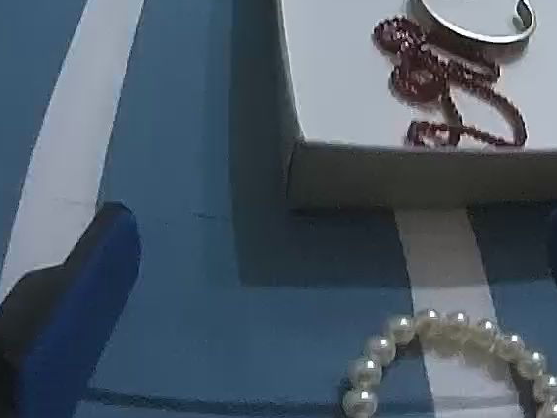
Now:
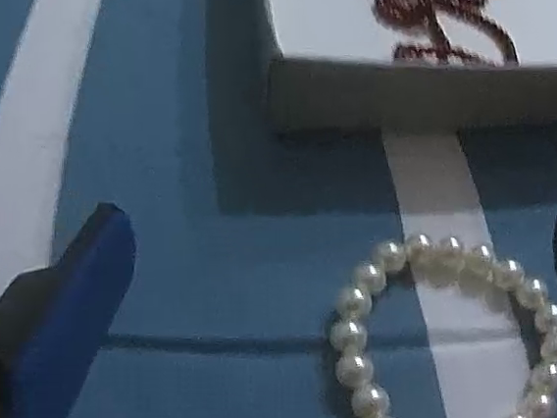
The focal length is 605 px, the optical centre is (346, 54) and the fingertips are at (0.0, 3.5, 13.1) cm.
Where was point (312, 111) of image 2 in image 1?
[330, 192]
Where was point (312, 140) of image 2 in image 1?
[329, 216]
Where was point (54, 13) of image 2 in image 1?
[81, 77]
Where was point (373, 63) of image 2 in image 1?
[388, 148]
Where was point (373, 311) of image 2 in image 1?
[383, 380]
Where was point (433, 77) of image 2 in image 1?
[446, 160]
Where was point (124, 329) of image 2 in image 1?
[146, 389]
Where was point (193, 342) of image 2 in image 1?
[213, 404]
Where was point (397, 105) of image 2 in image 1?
[411, 186]
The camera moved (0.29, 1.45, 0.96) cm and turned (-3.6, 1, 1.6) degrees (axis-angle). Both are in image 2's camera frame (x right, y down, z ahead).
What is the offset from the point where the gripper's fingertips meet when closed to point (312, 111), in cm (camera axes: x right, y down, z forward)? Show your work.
Match in image 1: (330, 192)
Lens distortion: too large to triangulate
Depth ~ 18.6 cm
Right of the camera = (x - centre x) * depth / focal length = (312 - 346) * 18.6 / 605 = -1.0 cm
Down from the camera = (y - centre y) * depth / focal length = (111 - 54) * 18.6 / 605 = 1.8 cm
From the fingertips = (right, down, depth) - fingertips = (-1.0, 1.8, 18.6) - (0.0, 3.5, 13.1) = (-1.0, -1.7, 5.5) cm
Would closing now pinch that exact spot? no
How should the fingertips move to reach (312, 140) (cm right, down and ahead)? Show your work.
Match in image 1: (329, 216)
Lens distortion: too large to triangulate
Depth ~ 19.4 cm
Right of the camera = (x - centre x) * depth / focal length = (312 - 346) * 19.4 / 605 = -1.1 cm
Down from the camera = (y - centre y) * depth / focal length = (140 - 54) * 19.4 / 605 = 2.8 cm
From the fingertips = (right, down, depth) - fingertips = (-1.1, 2.8, 19.4) - (0.0, 3.5, 13.1) = (-1.1, -0.7, 6.3) cm
Would closing now pinch that exact spot? no
